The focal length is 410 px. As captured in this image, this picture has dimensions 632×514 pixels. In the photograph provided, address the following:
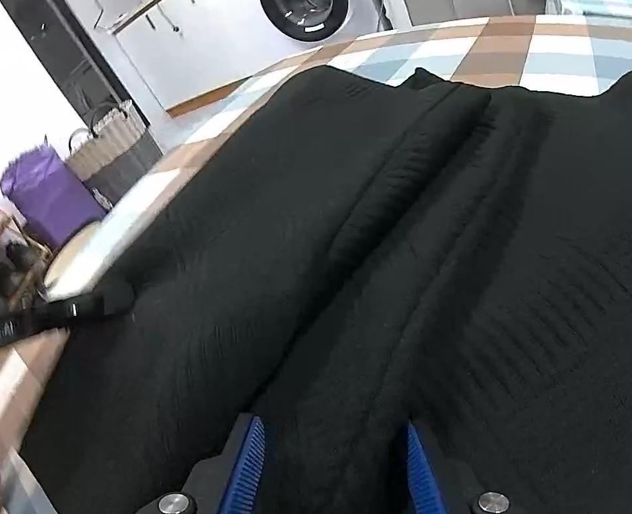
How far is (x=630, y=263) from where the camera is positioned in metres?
0.134

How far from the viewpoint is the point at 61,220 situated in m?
1.578

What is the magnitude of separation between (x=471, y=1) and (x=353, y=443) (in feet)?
6.212

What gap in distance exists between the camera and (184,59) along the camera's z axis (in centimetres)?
287.9

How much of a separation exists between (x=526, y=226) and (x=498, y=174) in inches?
1.24

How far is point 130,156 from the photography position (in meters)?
1.637

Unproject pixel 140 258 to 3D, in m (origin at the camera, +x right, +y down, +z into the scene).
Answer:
(-0.103, -0.002, 0.225)

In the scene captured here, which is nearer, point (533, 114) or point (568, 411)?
point (568, 411)

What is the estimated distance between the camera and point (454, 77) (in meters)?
0.345

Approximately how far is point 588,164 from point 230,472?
0.706 feet

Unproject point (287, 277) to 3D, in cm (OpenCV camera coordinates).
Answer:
(-1.2, 0.8, 17.1)

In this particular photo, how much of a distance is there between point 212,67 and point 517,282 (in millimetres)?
3163

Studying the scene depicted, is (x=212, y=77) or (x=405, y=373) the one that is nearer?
(x=405, y=373)

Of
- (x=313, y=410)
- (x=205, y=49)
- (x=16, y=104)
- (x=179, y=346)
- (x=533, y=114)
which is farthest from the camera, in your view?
(x=205, y=49)

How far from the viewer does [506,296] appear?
0.478 ft

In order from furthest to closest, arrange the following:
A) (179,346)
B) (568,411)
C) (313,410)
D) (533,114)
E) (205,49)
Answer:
(205,49)
(533,114)
(179,346)
(313,410)
(568,411)

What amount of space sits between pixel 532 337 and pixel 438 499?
8.1cm

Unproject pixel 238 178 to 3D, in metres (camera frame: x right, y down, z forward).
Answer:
(-0.047, -0.049, 0.245)

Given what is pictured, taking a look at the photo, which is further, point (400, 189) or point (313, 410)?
point (400, 189)

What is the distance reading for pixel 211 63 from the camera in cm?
278.4

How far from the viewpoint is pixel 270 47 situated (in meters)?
2.422

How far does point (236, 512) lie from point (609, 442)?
11.5 cm

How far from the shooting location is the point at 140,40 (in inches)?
114.52
